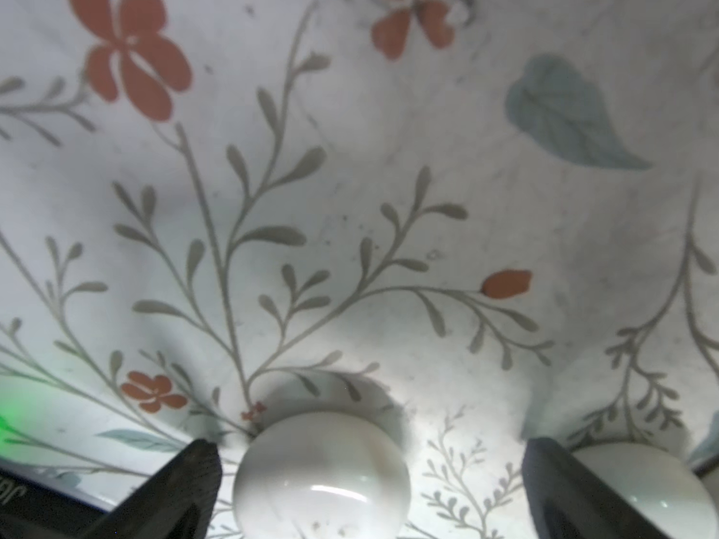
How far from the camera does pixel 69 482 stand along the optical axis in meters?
0.108

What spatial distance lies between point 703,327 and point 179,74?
12.5 cm

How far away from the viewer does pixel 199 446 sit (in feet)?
0.290

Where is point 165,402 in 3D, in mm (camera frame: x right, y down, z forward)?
(-53, 34, 90)

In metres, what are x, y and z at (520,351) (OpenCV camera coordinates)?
(0.041, 0.020, 0.082)

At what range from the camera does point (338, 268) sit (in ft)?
0.233

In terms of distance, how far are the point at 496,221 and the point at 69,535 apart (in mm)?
161

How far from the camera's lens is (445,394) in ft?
0.291

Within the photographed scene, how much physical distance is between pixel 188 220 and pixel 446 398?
7.6 cm

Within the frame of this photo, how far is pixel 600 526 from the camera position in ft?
0.209

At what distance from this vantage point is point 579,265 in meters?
0.070

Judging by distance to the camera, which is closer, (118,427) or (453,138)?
(453,138)

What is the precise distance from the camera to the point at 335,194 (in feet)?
0.209

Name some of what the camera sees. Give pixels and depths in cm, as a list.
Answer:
- white case (320, 482): 8.2 cm

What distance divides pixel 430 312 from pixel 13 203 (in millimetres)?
88

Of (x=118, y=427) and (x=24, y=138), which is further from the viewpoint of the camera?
(x=118, y=427)

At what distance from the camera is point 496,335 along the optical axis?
0.079 m
